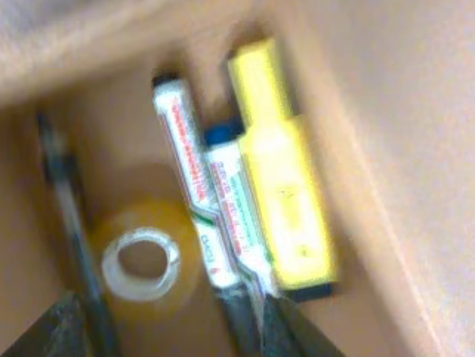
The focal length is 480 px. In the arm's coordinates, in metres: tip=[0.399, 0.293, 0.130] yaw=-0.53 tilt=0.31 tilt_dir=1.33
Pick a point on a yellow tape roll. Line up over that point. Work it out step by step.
Yellow tape roll: at (153, 224)
Where the gripper would land: (203, 182)
Error right in the image ≈ -0.023 m
Error up in the image ≈ -0.020 m
Image right, in the arm's axes = (cos(yaw), sin(yaw)) = (cos(-0.53), sin(-0.53)) = (0.863, -0.506)
Image up, in the arm's axes = (-sin(yaw), cos(yaw)) = (0.506, 0.863)
Move = error right * image right + error up * image up = -0.023 * (0.863, -0.506) + (-0.020) * (0.506, 0.863) = (-0.030, -0.006) m
Goal = tip + move = (0.399, 0.293) + (-0.030, -0.006) = (0.369, 0.287) m
Distance to move = sqrt((-0.030)^2 + (-0.006)^2) = 0.031 m
Lined up before moving (within 0.02 m)? 0.031 >= 0.02, so no
